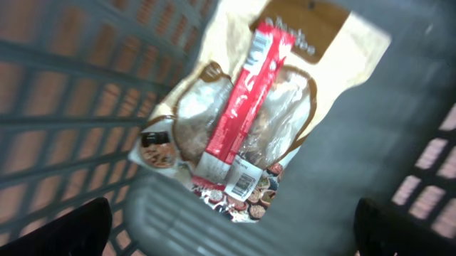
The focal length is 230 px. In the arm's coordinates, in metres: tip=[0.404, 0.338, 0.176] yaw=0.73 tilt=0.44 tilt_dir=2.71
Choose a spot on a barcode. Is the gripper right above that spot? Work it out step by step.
Barcode: at (246, 181)
Spot straight below the gripper: (252, 157)
Gap right in the picture ~ -0.006 m
Gap up in the picture ~ -0.024 m
Picture right, in the arm's axes = (cos(yaw), sin(yaw)) = (cos(0.73), sin(0.73)) = (0.745, 0.667)
Picture up, in the arm's axes = (-sin(yaw), cos(yaw)) = (-0.667, 0.745)
Move = gap right * picture right + gap up * picture up = -0.006 * (0.745, 0.667) + (-0.024) * (-0.667, 0.745) = (0.012, -0.022) m
Target = tip + move = (0.404, 0.338) + (0.012, -0.022) = (0.416, 0.316) m
Distance to move = sqrt(0.012**2 + (-0.022)**2) = 0.025 m
Lined up (within 0.02 m)? 0.025 >= 0.02, so no
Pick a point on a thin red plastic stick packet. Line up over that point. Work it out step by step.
Thin red plastic stick packet: at (273, 42)
Spot straight below the gripper: (252, 157)
Gap right in the picture ~ 0.018 m
Gap up in the picture ~ 0.102 m
Picture right, in the arm's axes = (cos(yaw), sin(yaw)) = (cos(0.73), sin(0.73)) = (0.745, 0.667)
Picture up, in the arm's axes = (-sin(yaw), cos(yaw)) = (-0.667, 0.745)
Move = gap right * picture right + gap up * picture up = 0.018 * (0.745, 0.667) + 0.102 * (-0.667, 0.745) = (-0.055, 0.088) m
Target = tip + move = (0.404, 0.338) + (-0.055, 0.088) = (0.349, 0.426) m
Distance to move = sqrt((-0.055)**2 + 0.088**2) = 0.104 m
Lined up already (within 0.02 m)? 0.104 >= 0.02, so no
